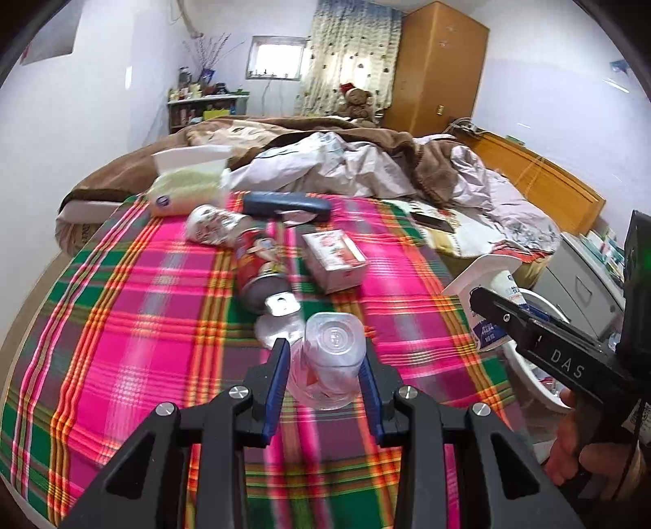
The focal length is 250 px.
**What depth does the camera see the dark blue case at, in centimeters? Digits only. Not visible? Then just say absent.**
36.9

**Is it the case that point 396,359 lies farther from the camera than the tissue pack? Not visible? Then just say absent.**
No

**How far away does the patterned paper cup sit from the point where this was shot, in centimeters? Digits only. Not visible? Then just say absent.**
30.0

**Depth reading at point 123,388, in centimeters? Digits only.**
14.9

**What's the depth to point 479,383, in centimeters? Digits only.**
20.8

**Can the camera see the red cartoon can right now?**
Yes

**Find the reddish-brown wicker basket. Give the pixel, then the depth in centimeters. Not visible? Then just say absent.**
absent

